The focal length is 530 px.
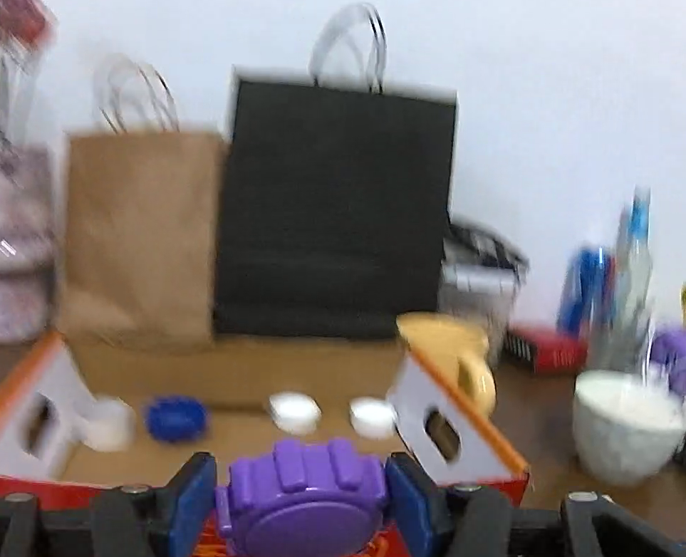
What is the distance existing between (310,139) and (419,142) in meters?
0.120

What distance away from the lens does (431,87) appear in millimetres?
676

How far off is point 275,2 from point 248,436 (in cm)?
53.3

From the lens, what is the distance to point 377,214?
0.590 m

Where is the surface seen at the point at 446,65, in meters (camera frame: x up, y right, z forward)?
(0.290, 0.141, 0.671)

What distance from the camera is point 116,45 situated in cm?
61.0

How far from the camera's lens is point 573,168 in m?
0.722

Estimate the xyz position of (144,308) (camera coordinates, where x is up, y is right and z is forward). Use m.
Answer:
(-0.032, -0.236, 0.605)

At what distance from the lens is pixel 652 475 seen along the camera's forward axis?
41.9 cm

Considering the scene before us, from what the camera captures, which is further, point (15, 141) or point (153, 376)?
point (15, 141)

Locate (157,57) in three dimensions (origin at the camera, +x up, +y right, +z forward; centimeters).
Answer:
(29.3, -23.3, 62.2)

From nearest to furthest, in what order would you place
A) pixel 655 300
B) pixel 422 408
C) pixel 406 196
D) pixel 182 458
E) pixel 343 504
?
pixel 343 504 < pixel 182 458 < pixel 422 408 < pixel 406 196 < pixel 655 300

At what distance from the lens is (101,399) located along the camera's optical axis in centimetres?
44.3

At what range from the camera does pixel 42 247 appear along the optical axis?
1.892 ft

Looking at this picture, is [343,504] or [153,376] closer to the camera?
[343,504]

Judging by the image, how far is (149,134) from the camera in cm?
59.8

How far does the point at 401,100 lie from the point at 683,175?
530 millimetres

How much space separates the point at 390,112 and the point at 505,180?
23.2 cm

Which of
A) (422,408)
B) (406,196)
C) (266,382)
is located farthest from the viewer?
(406,196)

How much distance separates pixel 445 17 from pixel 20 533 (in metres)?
0.735

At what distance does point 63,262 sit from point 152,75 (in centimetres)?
26.8

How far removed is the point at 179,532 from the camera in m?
0.099

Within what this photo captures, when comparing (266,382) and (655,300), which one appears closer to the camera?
(266,382)
